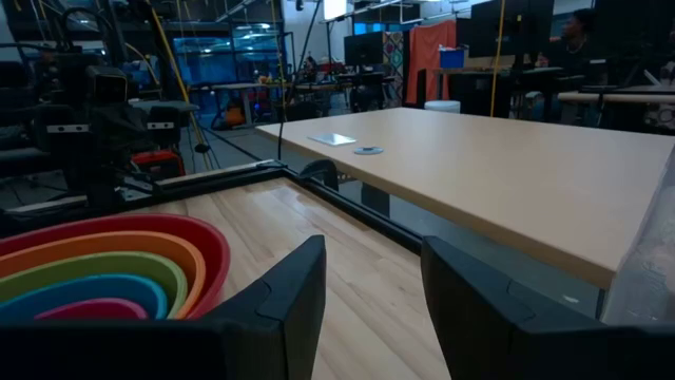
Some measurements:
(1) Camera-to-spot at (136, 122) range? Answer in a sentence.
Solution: From where the picture was taken, the spot at (136, 122) is about 49.5 cm away.
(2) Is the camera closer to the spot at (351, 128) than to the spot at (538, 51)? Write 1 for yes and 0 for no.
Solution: 1
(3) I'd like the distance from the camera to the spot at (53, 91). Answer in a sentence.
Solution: The image puts the spot at (53, 91) at a depth of 51.5 cm.
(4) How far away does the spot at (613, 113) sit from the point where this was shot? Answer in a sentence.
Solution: From where the picture was taken, the spot at (613, 113) is about 199.2 cm away.
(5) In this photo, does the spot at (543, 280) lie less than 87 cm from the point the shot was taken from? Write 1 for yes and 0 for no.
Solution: 1
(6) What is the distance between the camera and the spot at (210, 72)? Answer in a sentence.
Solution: Looking through the camera, the spot at (210, 72) is about 513.4 cm away.
